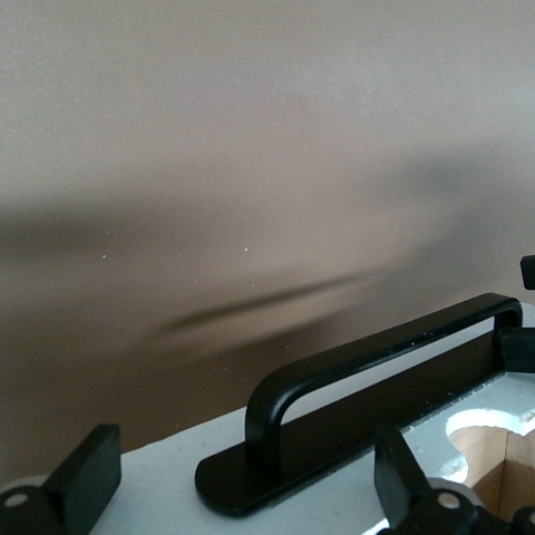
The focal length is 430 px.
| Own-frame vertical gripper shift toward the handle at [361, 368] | Up. |
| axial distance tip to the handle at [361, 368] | 0.6 cm. |
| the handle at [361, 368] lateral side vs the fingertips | Right. |
